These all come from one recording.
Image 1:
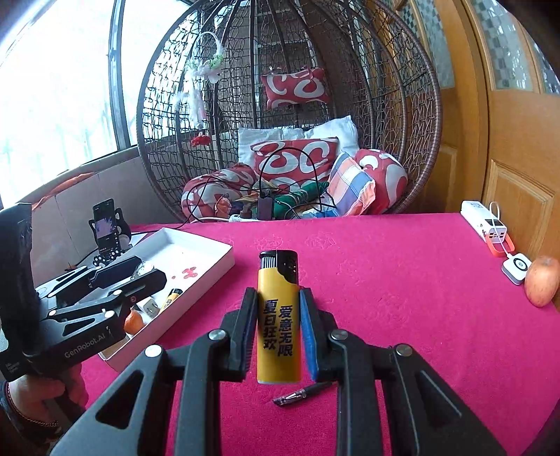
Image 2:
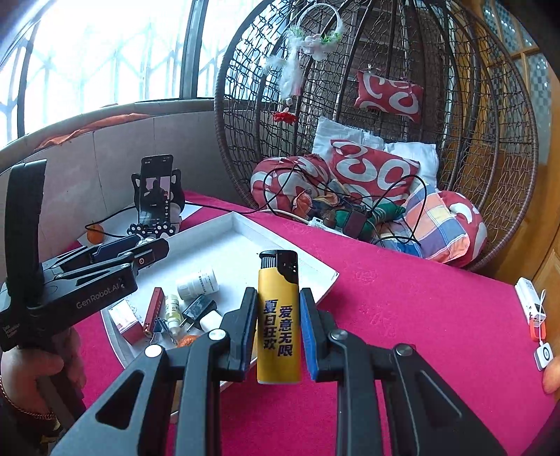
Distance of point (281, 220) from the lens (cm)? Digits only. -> 50.9
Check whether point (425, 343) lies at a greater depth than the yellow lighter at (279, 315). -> yep
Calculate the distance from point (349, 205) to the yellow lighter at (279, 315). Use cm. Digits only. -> 71.0
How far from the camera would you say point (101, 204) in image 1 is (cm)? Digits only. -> 44.4
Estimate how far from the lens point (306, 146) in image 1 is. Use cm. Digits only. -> 87.6
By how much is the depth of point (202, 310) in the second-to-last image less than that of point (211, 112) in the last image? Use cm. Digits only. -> 36.7
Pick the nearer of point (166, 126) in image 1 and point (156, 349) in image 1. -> point (156, 349) in image 1
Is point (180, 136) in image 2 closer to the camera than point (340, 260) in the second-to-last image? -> nope
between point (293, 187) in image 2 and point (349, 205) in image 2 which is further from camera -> point (349, 205) in image 2
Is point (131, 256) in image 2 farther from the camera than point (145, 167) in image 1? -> nope
